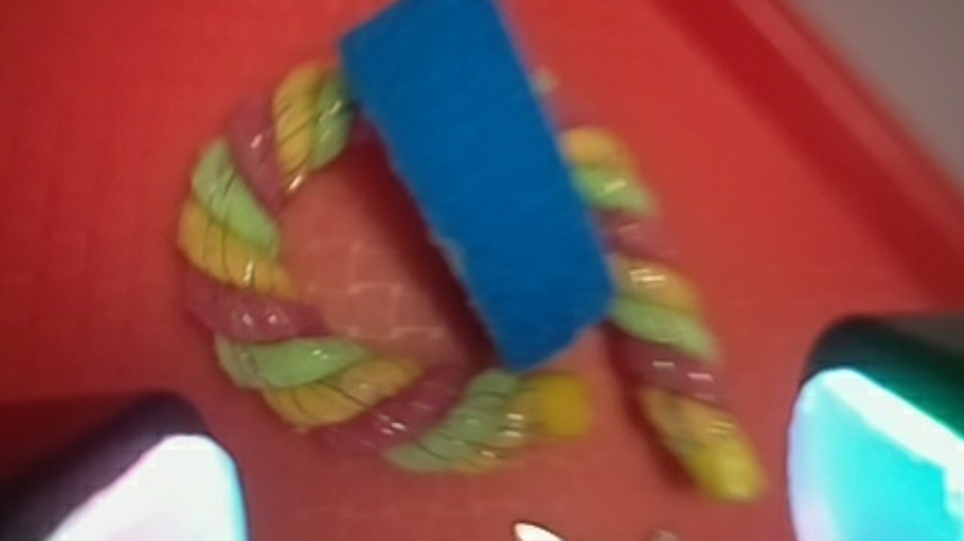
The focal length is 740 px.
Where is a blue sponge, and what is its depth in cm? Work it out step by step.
Position in the image: (437, 74)
Opposite edges: (400, 1), (571, 341)
Span in pixels = √((571 − 400)² + (341 − 1)²) = 381 px
True span ≈ 6.6 cm
Depth = focal length × true span / span in pixels = 740 × 6.6 / 381 = 12.8 cm
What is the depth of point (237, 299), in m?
0.123
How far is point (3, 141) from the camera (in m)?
0.134
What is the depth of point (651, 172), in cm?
16.9
